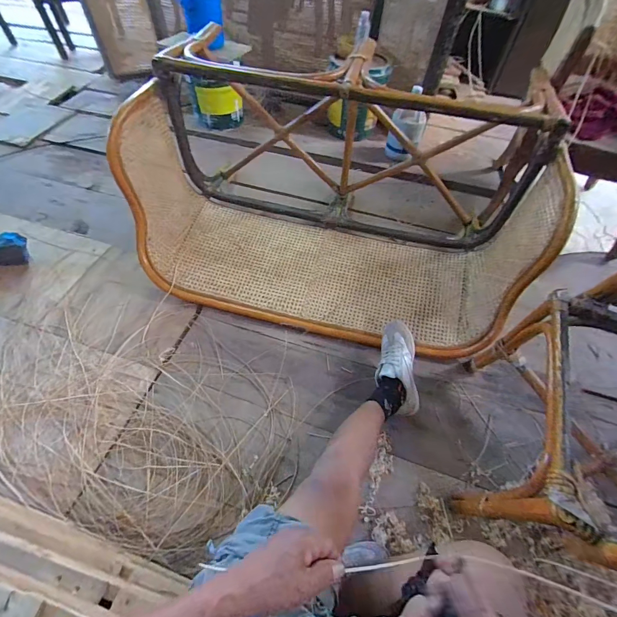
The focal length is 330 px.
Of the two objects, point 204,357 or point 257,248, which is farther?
point 257,248

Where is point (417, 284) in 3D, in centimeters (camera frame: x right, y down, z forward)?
(37.0, -8.0, 113.1)

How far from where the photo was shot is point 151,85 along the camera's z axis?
97.3cm

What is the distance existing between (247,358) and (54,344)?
590mm

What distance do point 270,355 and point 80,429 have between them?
1.733 feet

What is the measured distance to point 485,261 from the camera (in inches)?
42.99

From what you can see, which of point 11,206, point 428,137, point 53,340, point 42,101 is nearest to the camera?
point 53,340

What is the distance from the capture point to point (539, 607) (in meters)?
0.705

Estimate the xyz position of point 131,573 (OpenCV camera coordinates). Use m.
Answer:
(-0.322, 0.482, 0.608)

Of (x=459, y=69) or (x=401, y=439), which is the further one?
(x=459, y=69)

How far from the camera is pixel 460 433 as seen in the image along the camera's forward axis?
0.931 meters

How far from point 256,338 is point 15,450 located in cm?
66.6

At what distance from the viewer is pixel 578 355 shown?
1.188 m

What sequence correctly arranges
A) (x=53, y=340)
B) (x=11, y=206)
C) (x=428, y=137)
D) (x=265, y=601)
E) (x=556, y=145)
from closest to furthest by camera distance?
(x=265, y=601), (x=556, y=145), (x=53, y=340), (x=11, y=206), (x=428, y=137)

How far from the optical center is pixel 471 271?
3.653 feet

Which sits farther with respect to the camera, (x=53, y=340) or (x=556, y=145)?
(x=53, y=340)

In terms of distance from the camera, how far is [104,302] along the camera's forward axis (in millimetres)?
1114

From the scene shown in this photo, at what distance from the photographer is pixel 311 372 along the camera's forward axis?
3.388ft

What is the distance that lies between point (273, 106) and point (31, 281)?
56.42 inches

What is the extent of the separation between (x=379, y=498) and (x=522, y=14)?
2.517 m

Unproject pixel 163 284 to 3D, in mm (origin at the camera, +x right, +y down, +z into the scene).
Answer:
(-490, -83, 1131)

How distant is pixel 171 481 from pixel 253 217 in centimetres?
89.6

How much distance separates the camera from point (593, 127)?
1088mm
